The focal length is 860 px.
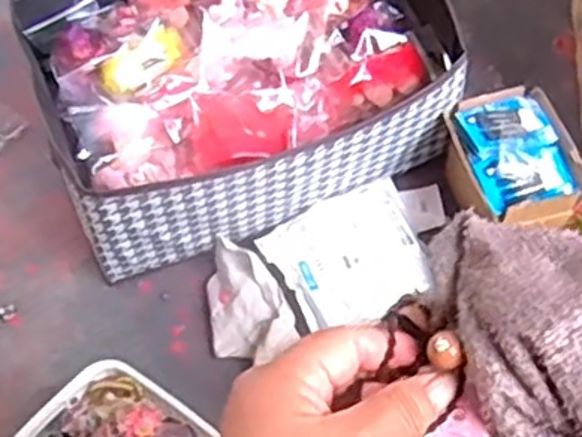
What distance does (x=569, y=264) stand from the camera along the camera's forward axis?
33.1cm

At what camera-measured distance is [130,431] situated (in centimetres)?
76.0

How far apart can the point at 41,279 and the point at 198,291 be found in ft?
0.58

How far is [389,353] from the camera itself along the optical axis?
0.34 metres

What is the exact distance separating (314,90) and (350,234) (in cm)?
15.7

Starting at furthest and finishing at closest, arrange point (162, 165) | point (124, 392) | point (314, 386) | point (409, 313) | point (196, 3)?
point (196, 3) → point (162, 165) → point (124, 392) → point (409, 313) → point (314, 386)

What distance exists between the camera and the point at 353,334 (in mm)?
335

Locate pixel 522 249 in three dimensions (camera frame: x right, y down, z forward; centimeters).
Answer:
(8.8, 1.2, 32.8)

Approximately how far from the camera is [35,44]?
94.6cm

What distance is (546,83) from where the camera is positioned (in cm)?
106.0

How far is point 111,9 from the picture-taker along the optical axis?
39.20 inches

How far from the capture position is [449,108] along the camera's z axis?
877 millimetres

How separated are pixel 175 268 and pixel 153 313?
54mm

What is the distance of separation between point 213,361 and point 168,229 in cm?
14.3

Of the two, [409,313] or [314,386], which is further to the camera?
[409,313]

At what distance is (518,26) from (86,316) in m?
0.65

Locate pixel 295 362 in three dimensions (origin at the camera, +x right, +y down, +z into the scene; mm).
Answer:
(2, 53, 319)

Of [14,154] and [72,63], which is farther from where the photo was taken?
[14,154]

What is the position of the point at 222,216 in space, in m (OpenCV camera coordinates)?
(-0.069, -0.002, 0.859)

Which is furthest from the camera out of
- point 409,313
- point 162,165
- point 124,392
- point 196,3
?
point 196,3

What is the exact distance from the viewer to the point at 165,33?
3.057 ft

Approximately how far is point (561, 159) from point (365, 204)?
210mm

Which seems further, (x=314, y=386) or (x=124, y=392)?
(x=124, y=392)
